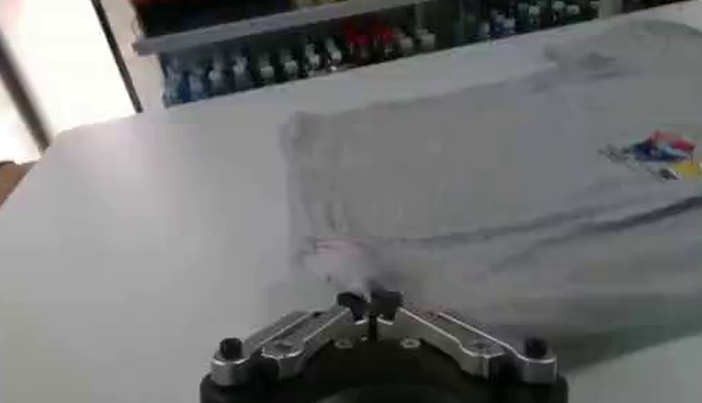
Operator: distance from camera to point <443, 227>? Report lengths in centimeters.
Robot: Point <443, 227> sits about 33 cm away.
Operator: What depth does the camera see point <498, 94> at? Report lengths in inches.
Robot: Point <498, 94> sits about 20 in away.
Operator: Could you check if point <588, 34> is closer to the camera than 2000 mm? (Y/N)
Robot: Y.
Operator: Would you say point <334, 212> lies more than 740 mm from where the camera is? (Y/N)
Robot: N.
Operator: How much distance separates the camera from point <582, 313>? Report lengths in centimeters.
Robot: I'd say 25 cm.
